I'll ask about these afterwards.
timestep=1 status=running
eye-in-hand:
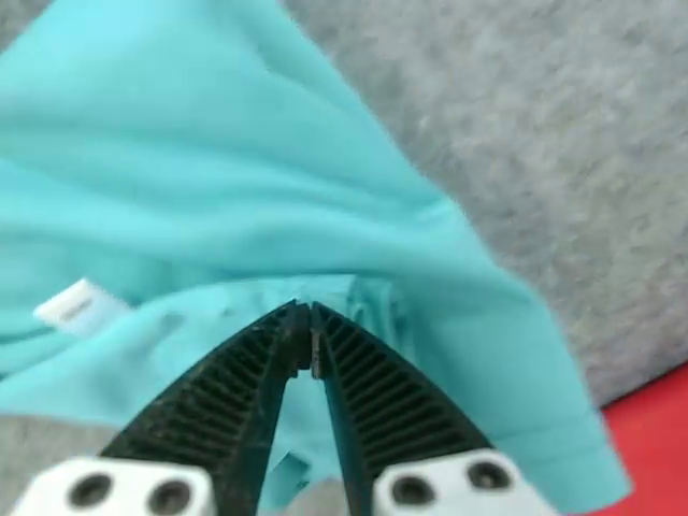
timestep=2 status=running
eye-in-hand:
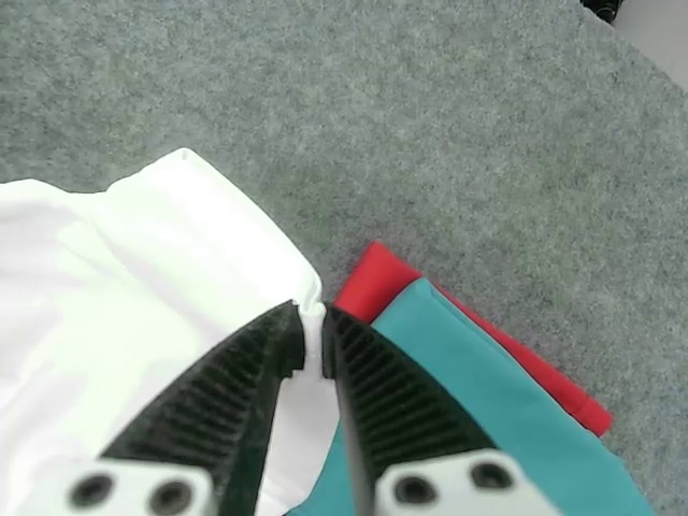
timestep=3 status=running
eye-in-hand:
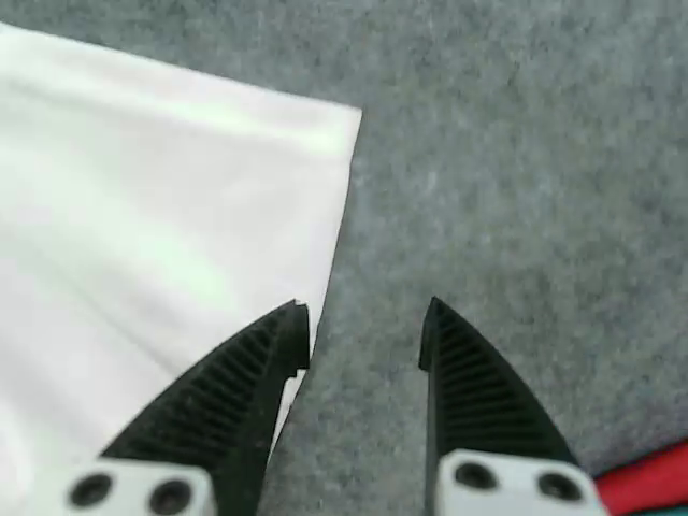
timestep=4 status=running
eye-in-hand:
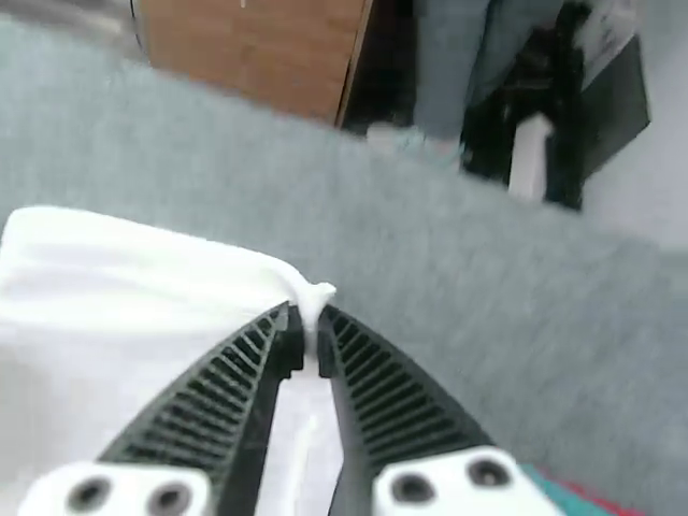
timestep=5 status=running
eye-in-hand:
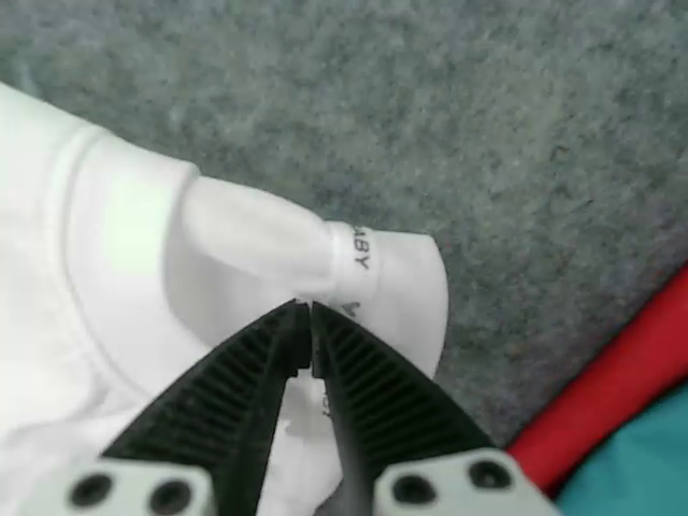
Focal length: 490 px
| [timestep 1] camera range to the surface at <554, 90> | 5.1 inches |
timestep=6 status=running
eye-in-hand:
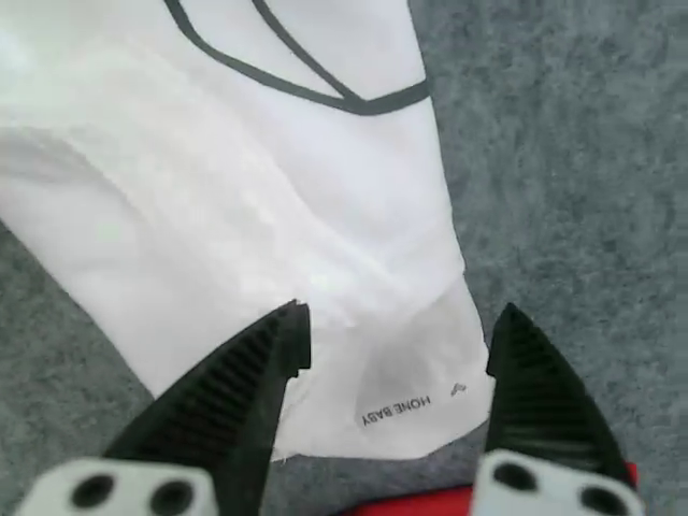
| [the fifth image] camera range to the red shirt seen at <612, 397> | 4.9 inches |
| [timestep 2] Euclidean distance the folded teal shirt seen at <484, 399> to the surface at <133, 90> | 9.1 inches |
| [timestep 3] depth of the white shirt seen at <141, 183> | 6.2 inches |
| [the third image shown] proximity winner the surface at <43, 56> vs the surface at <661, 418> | the surface at <43, 56> |
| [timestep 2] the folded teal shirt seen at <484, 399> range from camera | 9.9 inches |
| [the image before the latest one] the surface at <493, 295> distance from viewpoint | 5.0 inches |
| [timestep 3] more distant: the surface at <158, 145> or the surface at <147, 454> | the surface at <158, 145> |
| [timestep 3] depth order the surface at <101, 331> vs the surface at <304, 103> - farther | the surface at <101, 331> |
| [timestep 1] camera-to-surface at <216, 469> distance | 3.2 inches |
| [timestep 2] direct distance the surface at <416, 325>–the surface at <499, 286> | 2.8 inches |
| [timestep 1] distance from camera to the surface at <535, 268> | 6.0 inches |
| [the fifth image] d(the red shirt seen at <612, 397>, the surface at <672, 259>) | 1.5 inches |
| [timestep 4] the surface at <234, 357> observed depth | 4.3 inches |
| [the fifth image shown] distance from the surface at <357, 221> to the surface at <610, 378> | 3.0 inches |
